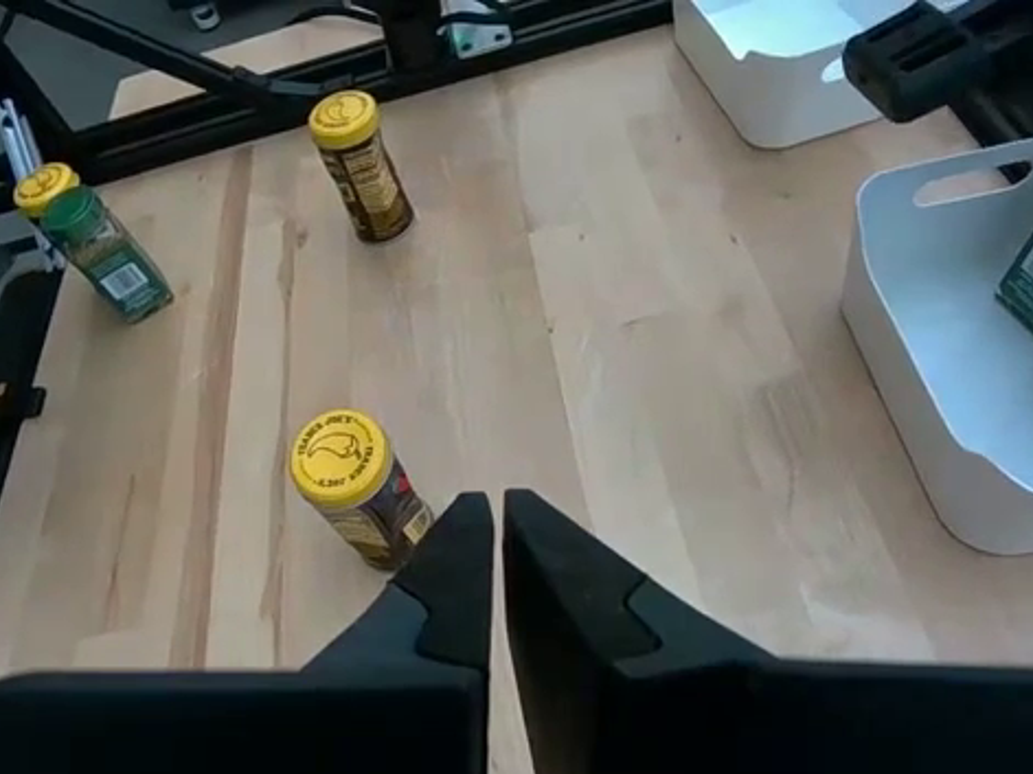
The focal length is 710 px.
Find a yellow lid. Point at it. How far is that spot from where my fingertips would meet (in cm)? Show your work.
Where the fingertips would meet: at (492, 518), depth ≈ 10.9 cm
Yellow lid: at (341, 459), depth ≈ 33.8 cm
Forward = object depth - fingertip depth = 33.8 - 10.9 = 22.9 cm
Right of the fingertips ≈ -5.0 cm
Down from the fingertips ≈ 1.1 cm
Distance = √(forward² + right² + down²) = √(22.9² + (-5.0)² + 1.1²) = 23.5 cm
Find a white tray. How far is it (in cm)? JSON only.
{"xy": [931, 308], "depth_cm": 41.0}
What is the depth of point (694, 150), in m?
0.53
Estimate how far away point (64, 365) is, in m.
0.58
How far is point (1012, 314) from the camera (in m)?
0.40
